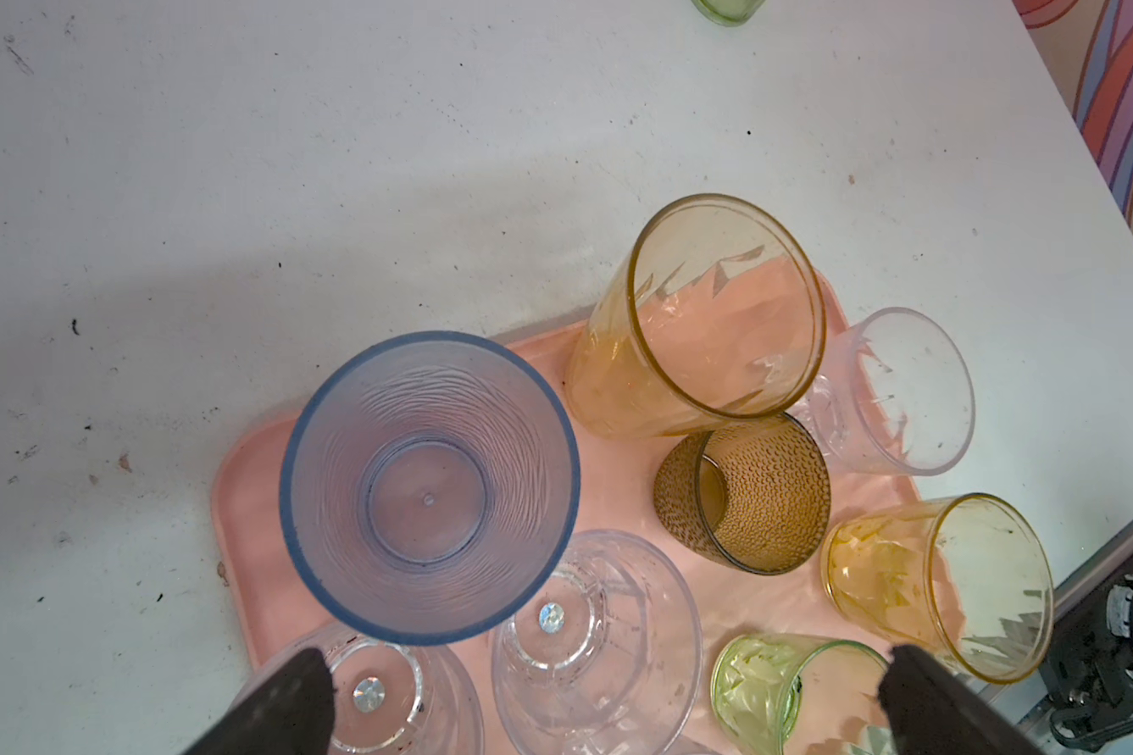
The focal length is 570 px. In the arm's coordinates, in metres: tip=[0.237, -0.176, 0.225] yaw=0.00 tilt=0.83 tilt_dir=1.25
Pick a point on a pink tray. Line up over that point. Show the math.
Pink tray: at (741, 600)
Where the gripper would land: (462, 599)
Gap right in the picture ≈ 0.160 m
Gap up in the picture ≈ -0.005 m
Picture right, in the arm's axes = (cos(yaw), sin(yaw)) = (cos(0.00), sin(0.00)) = (1.000, 0.000)
Picture up, in the arm's axes = (-sin(yaw), cos(yaw)) = (0.000, 1.000)
Move = gap right · picture right + gap up · picture up = 0.160 · (1.000, 0.000) + (-0.005) · (0.000, 1.000) = (0.160, -0.005) m
Target = tip + move = (0.237, -0.176) + (0.160, -0.005) = (0.397, -0.181) m
Distance to move = √(0.160² + (-0.005)²) = 0.160 m
Lined up before moving (within 0.02 m)? 0.160 ≥ 0.02, so no
